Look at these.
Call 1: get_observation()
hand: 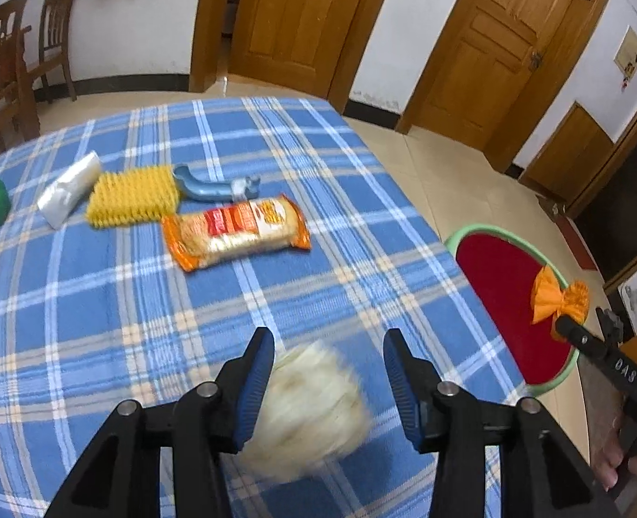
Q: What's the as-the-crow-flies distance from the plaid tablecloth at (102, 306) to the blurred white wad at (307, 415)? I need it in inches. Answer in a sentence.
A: Taking depth into account, the plaid tablecloth at (102, 306) and the blurred white wad at (307, 415) are 5.8 inches apart.
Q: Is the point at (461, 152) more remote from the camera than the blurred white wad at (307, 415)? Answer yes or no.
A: yes
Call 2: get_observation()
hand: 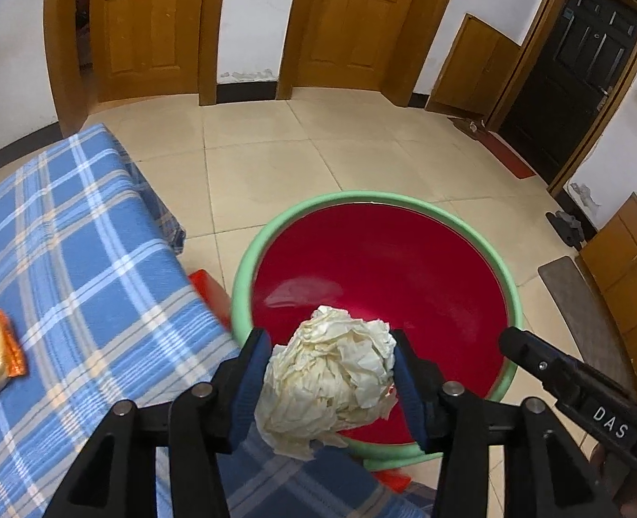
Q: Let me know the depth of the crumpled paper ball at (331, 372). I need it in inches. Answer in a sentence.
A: The depth of the crumpled paper ball at (331, 372) is 4.2 inches.
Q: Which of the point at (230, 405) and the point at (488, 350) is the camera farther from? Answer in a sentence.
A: Seen from the camera, of the point at (230, 405) and the point at (488, 350) the further one is the point at (488, 350).
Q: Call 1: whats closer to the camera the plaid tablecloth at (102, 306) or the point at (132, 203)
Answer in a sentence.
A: The plaid tablecloth at (102, 306) and the point at (132, 203) differ in depth, and the closer of them is the plaid tablecloth at (102, 306).
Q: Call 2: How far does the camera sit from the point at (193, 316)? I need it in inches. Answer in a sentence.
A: Measured from the camera, the point at (193, 316) is 5.8 inches away.
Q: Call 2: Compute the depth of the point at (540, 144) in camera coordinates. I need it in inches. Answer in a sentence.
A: Looking through the camera, the point at (540, 144) is about 67.7 inches away.
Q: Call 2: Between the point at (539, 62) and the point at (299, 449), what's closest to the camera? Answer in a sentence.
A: From the camera's viewpoint, the closer of the point at (539, 62) and the point at (299, 449) is the point at (299, 449).
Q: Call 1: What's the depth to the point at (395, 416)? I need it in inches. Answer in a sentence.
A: The camera sees the point at (395, 416) at a depth of 6.0 inches.
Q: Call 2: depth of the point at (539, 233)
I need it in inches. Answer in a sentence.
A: Looking through the camera, the point at (539, 233) is about 49.8 inches away.
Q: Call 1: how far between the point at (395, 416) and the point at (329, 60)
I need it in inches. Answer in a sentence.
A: The straight-line distance between the point at (395, 416) and the point at (329, 60) is 74.1 inches.
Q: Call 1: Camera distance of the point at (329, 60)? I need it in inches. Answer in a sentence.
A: The distance between the lens and the point at (329, 60) is 58.3 inches.
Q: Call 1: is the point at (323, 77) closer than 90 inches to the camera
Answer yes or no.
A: yes
